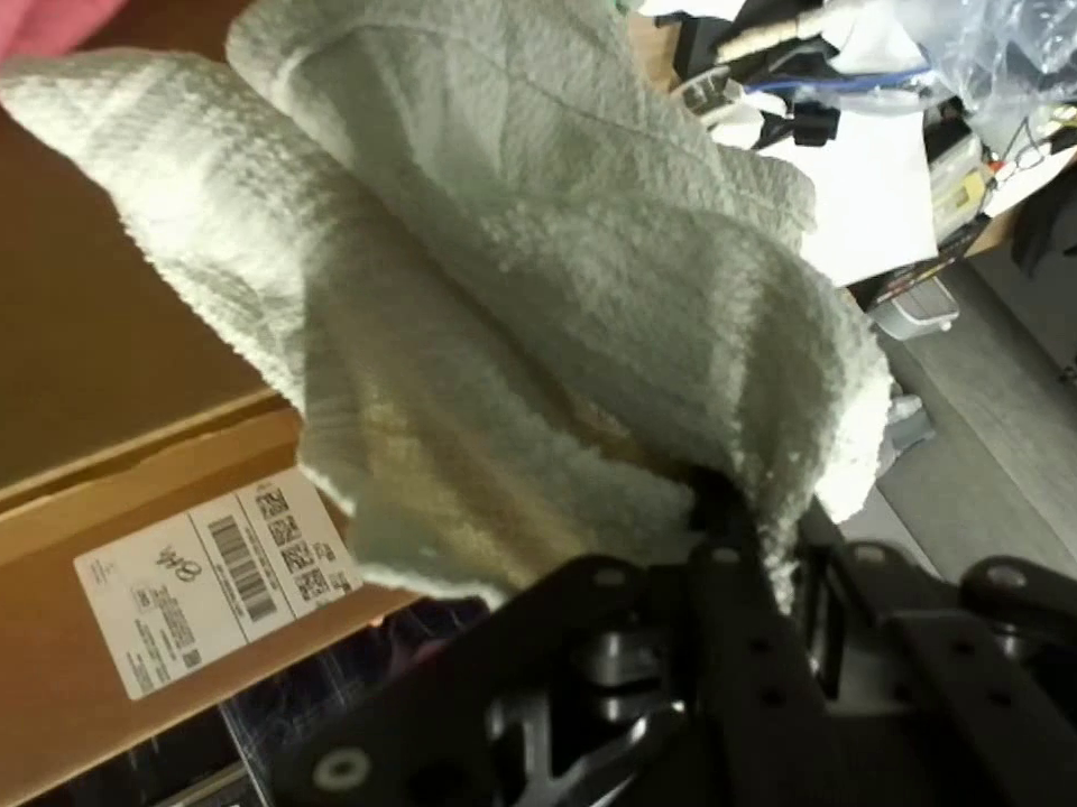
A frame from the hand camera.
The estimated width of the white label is ten centimetres.
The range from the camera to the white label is fifty-three centimetres.
